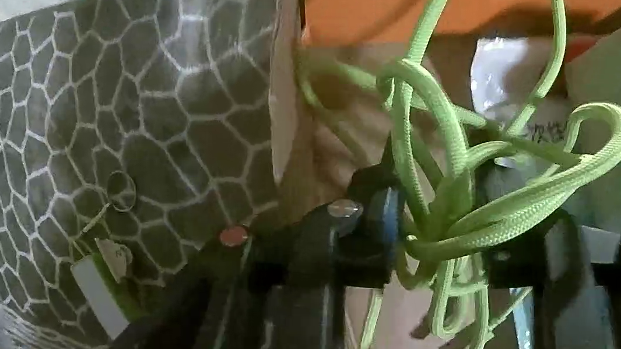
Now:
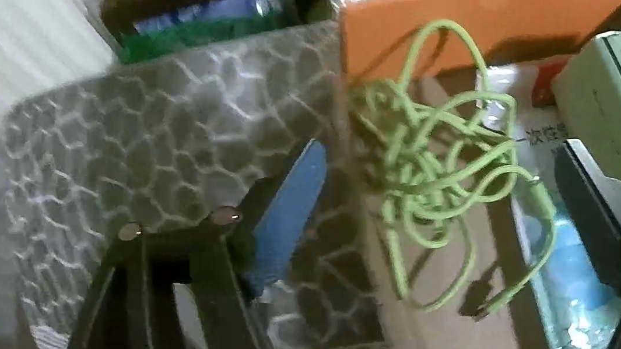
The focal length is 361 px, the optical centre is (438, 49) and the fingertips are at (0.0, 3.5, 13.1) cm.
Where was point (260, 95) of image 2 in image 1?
[201, 43]
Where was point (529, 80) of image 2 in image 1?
[538, 60]
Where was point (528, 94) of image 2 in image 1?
[534, 77]
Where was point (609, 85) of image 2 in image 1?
out of view
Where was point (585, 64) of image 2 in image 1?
[617, 51]
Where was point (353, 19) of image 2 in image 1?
out of view
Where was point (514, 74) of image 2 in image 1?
[520, 51]
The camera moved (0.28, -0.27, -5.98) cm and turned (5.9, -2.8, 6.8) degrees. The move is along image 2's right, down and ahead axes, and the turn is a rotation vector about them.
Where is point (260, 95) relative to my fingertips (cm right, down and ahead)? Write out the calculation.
Same point in image 1: (201, 43)
Lens distortion: too large to triangulate
Estimated depth ≈ 24.6 cm
Right of the camera ≈ -13.3 cm
Down from the camera ≈ 3.4 cm
Offset = (right, down, depth) - fingertips = (-13.3, 3.4, 24.6) - (0.0, 3.5, 13.1) = (-13.3, -0.1, 11.5) cm
Is that point where the fingertips would close? no
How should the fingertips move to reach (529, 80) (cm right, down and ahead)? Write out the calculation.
Same point in image 1: (538, 60)
Lens distortion: small
With the camera's turn undone = (538, 60) rotated by (-5.9, 2.8, -6.8) degrees = (561, 85)
Disparity in x = 561 - 529 = 32 px
Pixels from centre = 561 - 438 = 123 px
Depth = (focal length × move right - pixels from centre × move ahead) / disparity = (361 × 0.28 - 123 × (-5.98)) / 32 = (101.08 - (-735.54)) / 32 = 836.62 / 32 = 26.1 cm
Right of the camera ≈ 6.8 cm
Down from the camera ≈ 2.3 cm
Offset = (right, down, depth) - fingertips = (6.8, 2.3, 26.1) - (0.0, 3.5, 13.1) = (6.8, -1.2, 13.0) cm
Is that point where the fingertips would close? no
